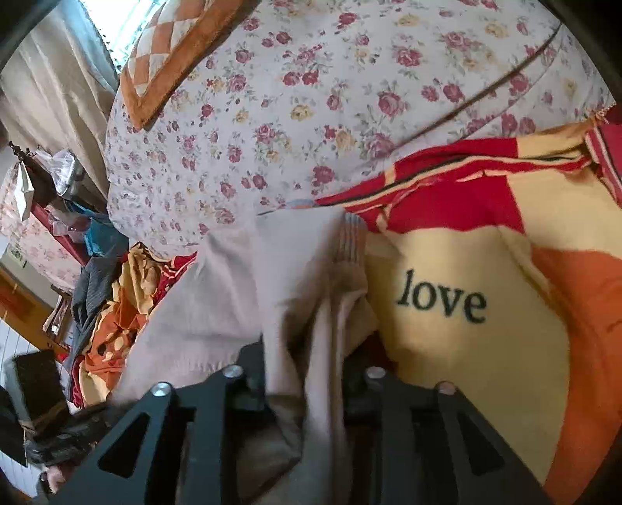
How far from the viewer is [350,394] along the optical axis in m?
0.08

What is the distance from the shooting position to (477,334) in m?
0.09

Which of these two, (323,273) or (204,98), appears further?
(204,98)

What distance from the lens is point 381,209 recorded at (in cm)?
20.5

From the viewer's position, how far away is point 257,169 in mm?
299

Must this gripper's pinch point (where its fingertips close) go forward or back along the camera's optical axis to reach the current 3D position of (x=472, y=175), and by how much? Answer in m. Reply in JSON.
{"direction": "forward", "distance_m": 0.024}

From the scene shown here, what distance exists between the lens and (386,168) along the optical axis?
22.4cm

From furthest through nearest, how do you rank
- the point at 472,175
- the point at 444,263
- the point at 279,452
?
the point at 472,175 → the point at 444,263 → the point at 279,452

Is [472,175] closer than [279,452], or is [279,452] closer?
[279,452]

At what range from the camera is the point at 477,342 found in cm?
8.8

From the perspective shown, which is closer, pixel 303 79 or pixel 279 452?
pixel 279 452

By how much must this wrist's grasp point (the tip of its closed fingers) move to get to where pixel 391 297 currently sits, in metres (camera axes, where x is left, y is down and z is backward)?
(-0.051, -0.018, -0.002)

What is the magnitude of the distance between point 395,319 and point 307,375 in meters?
0.06

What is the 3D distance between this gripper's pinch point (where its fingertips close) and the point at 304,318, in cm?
3.3

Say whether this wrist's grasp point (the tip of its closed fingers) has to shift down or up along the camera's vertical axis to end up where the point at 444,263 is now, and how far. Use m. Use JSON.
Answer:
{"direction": "up", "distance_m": 0.038}

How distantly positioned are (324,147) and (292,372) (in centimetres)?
23.6

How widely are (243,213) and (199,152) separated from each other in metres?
0.14

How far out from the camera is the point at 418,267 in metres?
0.13

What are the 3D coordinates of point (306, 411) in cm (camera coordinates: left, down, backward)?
(-0.2, 5.4, -7.6)

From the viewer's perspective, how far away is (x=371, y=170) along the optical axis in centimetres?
23.4

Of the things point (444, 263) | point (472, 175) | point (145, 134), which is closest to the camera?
point (444, 263)

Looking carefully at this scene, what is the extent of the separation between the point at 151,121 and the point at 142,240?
1.245 ft

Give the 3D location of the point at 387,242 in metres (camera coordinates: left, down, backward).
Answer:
(-0.062, -0.017, -0.163)

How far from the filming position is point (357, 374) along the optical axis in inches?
3.30

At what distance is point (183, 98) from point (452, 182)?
1.419 ft

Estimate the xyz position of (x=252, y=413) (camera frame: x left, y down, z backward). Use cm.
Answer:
(1.7, 5.1, -7.0)

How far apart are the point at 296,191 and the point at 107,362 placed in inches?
23.14
